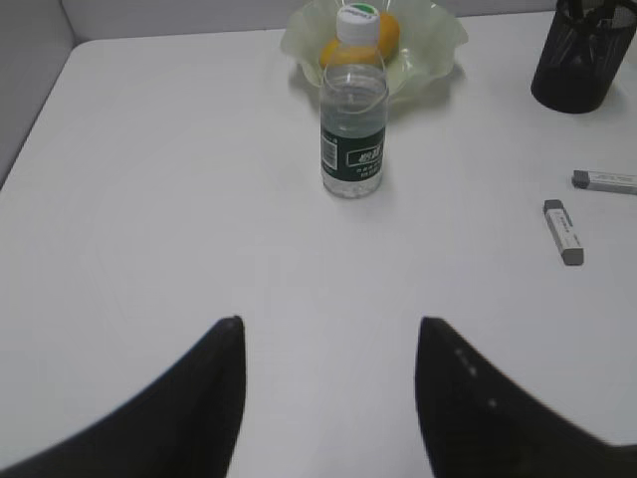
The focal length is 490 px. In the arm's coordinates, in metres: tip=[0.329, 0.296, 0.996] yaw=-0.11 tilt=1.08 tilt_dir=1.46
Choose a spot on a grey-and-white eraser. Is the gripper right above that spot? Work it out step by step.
Grey-and-white eraser: pixel (560, 224)
Where the gripper would land: below the picture
Gap right in the picture ≈ 0.205 m
Gap up in the picture ≈ 0.230 m
Picture right, in the arm's axes = (cos(yaw), sin(yaw)) = (cos(-0.11), sin(-0.11)) = (0.994, -0.110)
Picture up, in the arm's axes = (-sin(yaw), cos(yaw)) = (0.110, 0.994)
Move = gap right × picture right + gap up × picture up = 0.205 × (0.994, -0.110) + 0.230 × (0.110, 0.994) = (0.229, 0.206) m
Goal = tip + move = (0.329, 0.296) + (0.229, 0.206) = (0.558, 0.502) m
Distance to move = √(0.229² + 0.206²) = 0.308 m
Lined up (within 0.02 m)? 0.308 ≥ 0.02, so no
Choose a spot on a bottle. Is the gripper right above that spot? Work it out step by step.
Bottle: pixel (354, 94)
Where the gripper would land: below the picture
Gap right in the picture ≈ 0.023 m
Gap up in the picture ≈ 0.283 m
Picture right, in the arm's axes = (cos(yaw), sin(yaw)) = (cos(-0.11), sin(-0.11)) = (0.994, -0.110)
Picture up, in the arm's axes = (-sin(yaw), cos(yaw)) = (0.110, 0.994)
Move = gap right × picture right + gap up × picture up = 0.023 × (0.994, -0.110) + 0.283 × (0.110, 0.994) = (0.054, 0.279) m
Goal = tip + move = (0.329, 0.296) + (0.054, 0.279) = (0.383, 0.575) m
Distance to move = √(0.054² + 0.279²) = 0.284 m
Lined up (within 0.02 m)? 0.284 ≥ 0.02, so no
